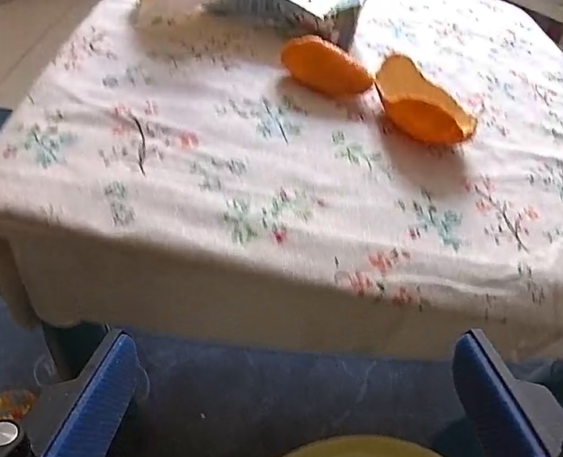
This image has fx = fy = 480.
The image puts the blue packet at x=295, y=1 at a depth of 31.9 centimeters.
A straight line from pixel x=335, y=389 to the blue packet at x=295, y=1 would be 48.2 centimeters long.
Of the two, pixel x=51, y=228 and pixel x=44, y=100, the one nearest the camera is pixel x=51, y=228.
